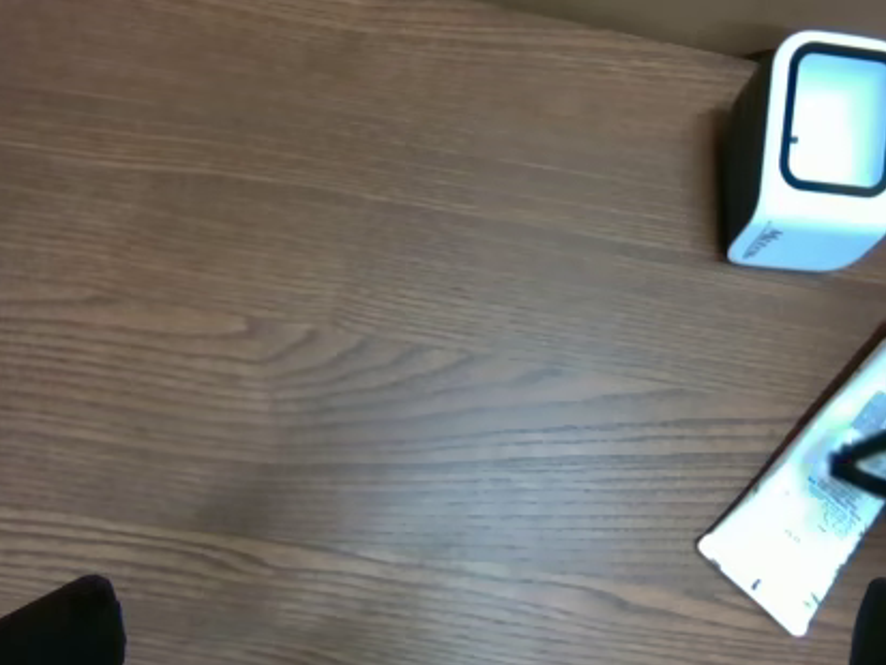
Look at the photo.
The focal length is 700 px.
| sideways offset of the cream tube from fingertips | 0.180 metres right |
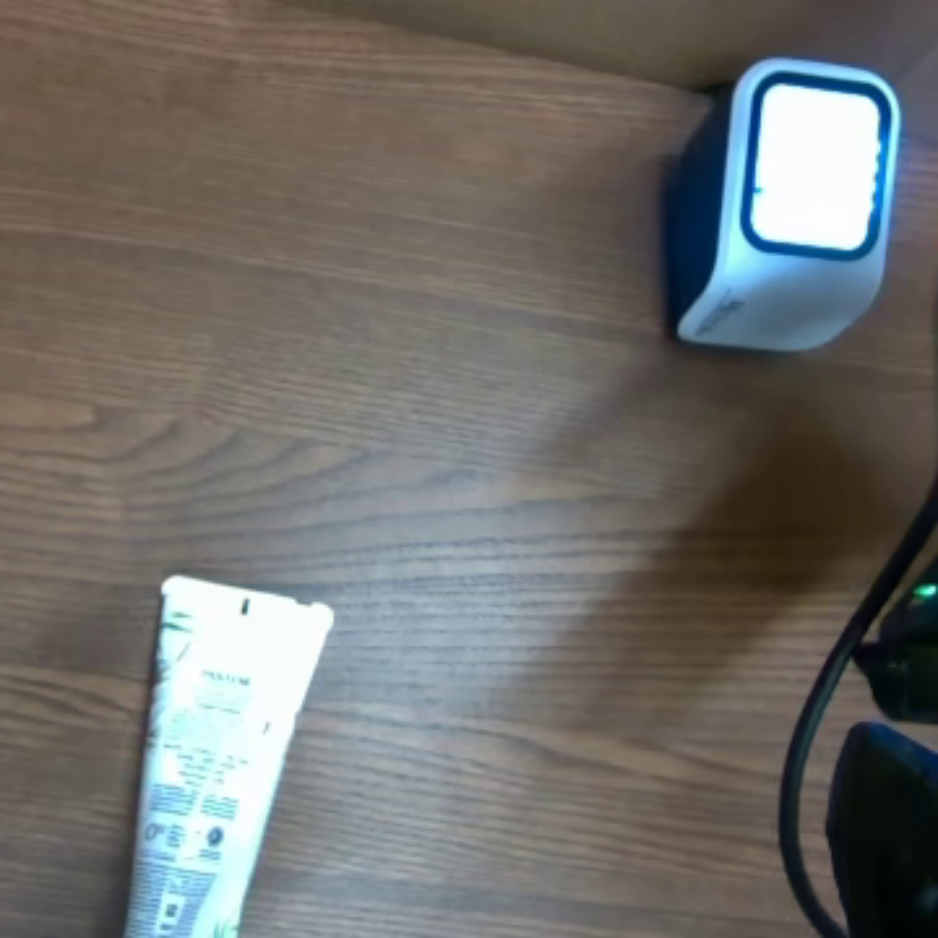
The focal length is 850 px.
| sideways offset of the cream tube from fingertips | 0.059 metres left |
